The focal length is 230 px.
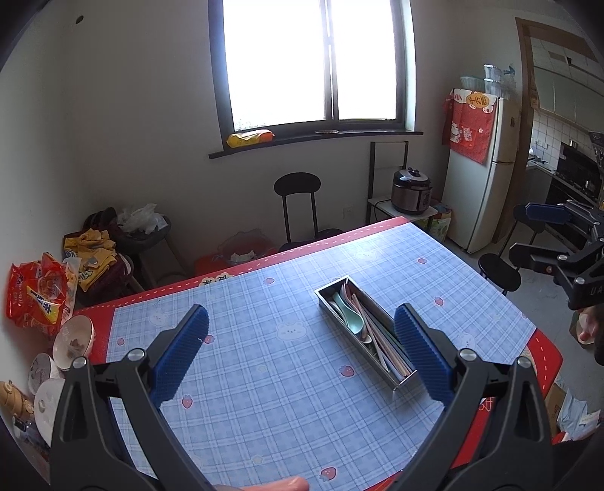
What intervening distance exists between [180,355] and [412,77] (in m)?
2.035

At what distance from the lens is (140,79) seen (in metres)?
0.738

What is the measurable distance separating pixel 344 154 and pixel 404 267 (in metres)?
1.034

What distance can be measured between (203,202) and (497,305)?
4.567 feet

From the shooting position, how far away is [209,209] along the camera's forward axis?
1256 millimetres

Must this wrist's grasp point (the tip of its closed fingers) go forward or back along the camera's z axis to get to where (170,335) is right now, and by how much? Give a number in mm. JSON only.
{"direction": "back", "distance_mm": 49}

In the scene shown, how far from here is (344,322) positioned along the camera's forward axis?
1.558ft

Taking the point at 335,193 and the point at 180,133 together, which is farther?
the point at 335,193

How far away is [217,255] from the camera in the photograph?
1278 mm

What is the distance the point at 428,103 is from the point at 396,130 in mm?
452

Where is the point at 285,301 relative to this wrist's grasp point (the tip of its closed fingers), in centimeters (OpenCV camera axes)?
(-3.9, 10.9, 42.7)

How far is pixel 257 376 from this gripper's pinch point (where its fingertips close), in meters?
0.361

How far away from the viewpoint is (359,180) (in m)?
1.580

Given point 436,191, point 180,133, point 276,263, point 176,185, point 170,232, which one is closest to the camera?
point 276,263

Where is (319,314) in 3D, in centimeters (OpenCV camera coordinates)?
(4.1, 16.6, 52.0)

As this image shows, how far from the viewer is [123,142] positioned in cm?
86.3

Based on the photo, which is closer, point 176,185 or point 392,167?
point 176,185

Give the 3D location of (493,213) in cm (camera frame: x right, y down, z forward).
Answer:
(167.3, -25.6, 151.2)

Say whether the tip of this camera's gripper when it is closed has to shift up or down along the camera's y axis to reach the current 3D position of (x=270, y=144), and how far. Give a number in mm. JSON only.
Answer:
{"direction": "up", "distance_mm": 574}

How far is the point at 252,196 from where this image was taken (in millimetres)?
1326

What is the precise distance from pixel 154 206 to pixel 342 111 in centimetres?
132.0

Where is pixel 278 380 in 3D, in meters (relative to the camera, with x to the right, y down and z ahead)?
(-0.045, 0.264, 0.388)

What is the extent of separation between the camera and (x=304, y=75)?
3.855 feet

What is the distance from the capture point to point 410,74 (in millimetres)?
1321

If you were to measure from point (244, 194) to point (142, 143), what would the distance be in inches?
26.36

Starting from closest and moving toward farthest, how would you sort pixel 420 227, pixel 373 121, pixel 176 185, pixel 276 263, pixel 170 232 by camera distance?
pixel 276 263 < pixel 176 185 < pixel 170 232 < pixel 373 121 < pixel 420 227

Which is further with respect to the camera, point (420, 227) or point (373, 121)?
point (420, 227)
